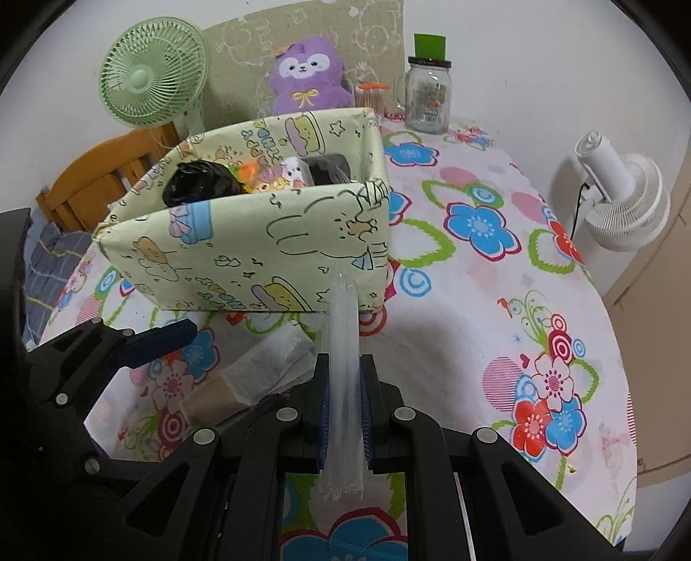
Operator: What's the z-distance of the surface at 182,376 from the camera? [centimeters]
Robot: Approximately 16.3 cm.
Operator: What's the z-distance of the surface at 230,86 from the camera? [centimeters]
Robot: Approximately 41.3 cm.
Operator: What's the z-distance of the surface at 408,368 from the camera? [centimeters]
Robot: Approximately 15.7 cm.
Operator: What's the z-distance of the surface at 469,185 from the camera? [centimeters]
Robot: Approximately 27.2 cm.
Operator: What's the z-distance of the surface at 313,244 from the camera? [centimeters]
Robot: Approximately 12.7 cm.
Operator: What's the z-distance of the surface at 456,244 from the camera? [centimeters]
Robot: Approximately 21.5 cm.
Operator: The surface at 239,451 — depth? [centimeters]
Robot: Approximately 6.5 cm.
